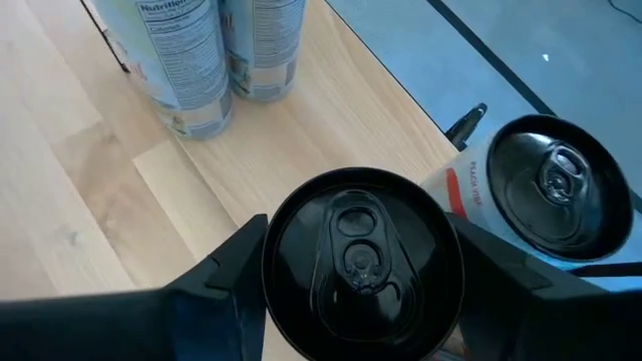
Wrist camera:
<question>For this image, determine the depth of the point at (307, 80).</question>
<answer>294 mm.</answer>
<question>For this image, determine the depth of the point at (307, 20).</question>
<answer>315 mm.</answer>
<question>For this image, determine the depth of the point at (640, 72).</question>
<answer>1775 mm.</answer>
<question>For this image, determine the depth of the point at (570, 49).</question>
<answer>1736 mm.</answer>
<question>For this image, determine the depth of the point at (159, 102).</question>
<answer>208 mm.</answer>
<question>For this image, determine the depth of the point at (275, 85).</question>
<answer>258 mm.</answer>
